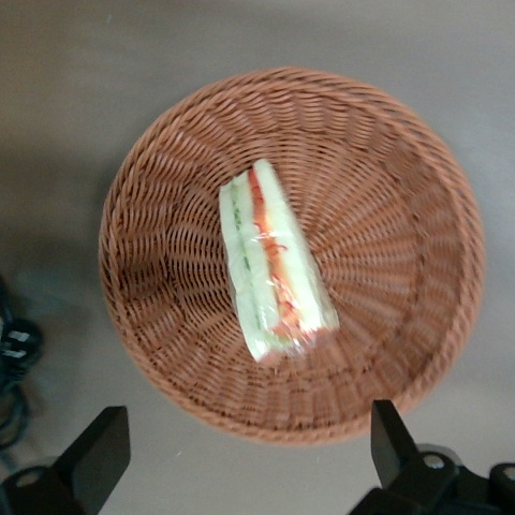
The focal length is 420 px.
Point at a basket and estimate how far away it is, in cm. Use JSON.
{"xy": [379, 192], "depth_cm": 34.3}
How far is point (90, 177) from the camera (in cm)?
36.1
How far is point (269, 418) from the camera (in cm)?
35.7
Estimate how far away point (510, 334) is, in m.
0.377
